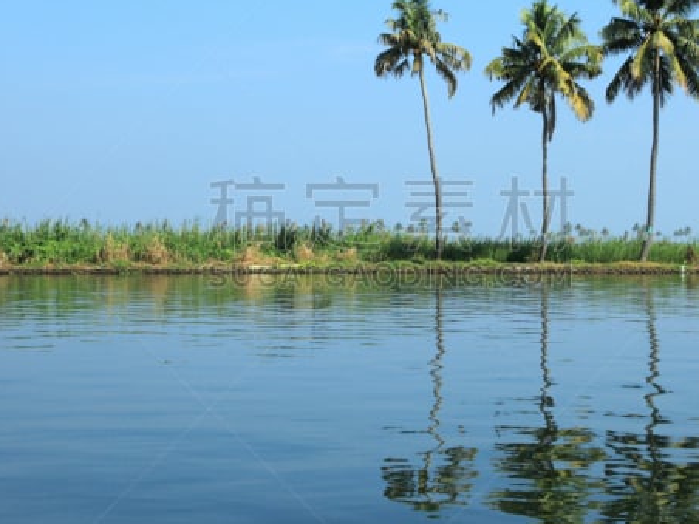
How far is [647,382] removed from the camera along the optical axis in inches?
643

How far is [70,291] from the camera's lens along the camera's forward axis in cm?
4089

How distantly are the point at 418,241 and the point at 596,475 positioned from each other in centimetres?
5674

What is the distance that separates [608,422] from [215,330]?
1406 centimetres

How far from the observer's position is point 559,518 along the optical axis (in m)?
8.40

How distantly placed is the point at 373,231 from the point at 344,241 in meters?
2.54

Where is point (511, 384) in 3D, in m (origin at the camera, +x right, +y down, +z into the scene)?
(2.33, 1.76, 16.14)

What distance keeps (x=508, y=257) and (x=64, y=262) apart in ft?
81.5

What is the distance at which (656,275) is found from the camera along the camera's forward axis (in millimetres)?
57716

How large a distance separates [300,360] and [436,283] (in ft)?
104

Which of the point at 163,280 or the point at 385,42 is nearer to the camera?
the point at 163,280

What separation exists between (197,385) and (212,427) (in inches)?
140

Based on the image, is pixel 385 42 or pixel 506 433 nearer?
pixel 506 433

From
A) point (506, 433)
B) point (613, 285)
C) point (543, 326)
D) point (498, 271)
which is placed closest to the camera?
point (506, 433)

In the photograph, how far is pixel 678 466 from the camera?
10273mm

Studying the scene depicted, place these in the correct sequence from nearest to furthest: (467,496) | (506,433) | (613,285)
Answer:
(467,496) < (506,433) < (613,285)

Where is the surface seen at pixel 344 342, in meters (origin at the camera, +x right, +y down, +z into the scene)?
(-0.10, 1.60, 22.36)

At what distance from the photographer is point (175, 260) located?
193ft

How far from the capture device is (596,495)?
913cm

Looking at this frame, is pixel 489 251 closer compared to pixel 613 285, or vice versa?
pixel 613 285

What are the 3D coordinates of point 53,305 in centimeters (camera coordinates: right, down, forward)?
(-867, 126, 3325)

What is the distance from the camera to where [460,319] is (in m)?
28.5

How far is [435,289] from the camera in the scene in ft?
146
